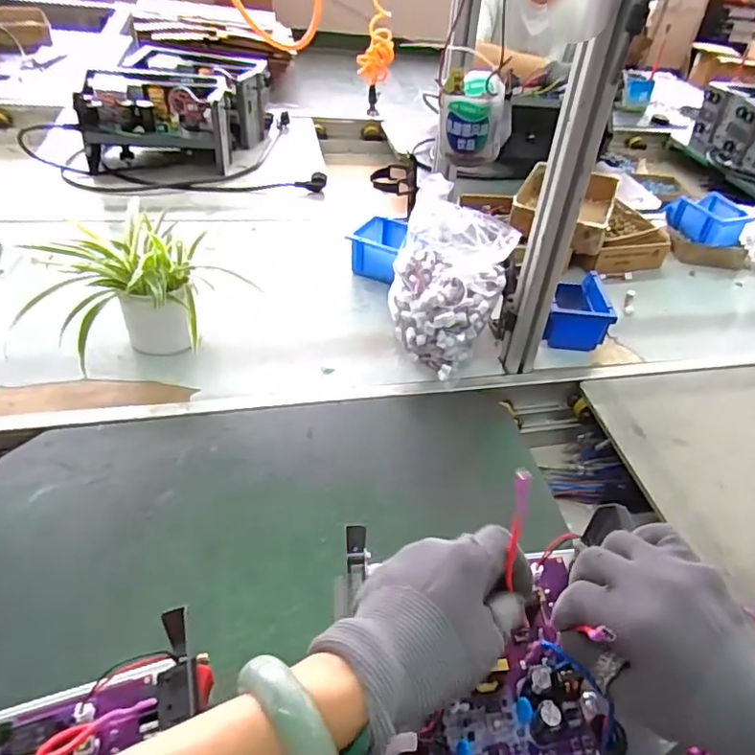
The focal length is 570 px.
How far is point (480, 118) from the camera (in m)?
0.535
